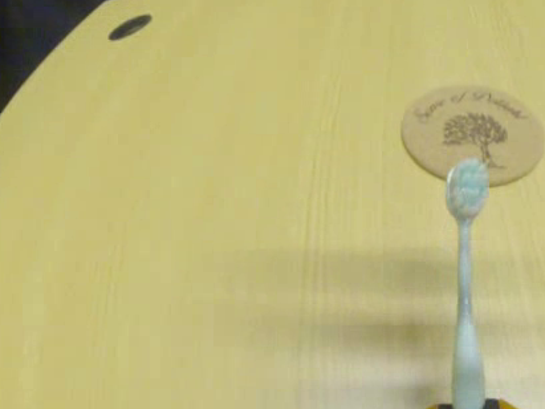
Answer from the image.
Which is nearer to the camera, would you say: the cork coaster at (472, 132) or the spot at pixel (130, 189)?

The cork coaster at (472, 132).

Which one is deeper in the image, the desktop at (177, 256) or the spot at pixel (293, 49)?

The spot at pixel (293, 49).

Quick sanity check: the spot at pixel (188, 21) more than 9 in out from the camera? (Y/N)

Y.

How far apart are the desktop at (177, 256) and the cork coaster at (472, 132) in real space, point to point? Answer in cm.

20.0 cm.

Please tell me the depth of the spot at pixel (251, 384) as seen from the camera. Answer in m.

0.189 m.

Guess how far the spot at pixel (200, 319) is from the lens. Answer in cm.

21.6 cm.

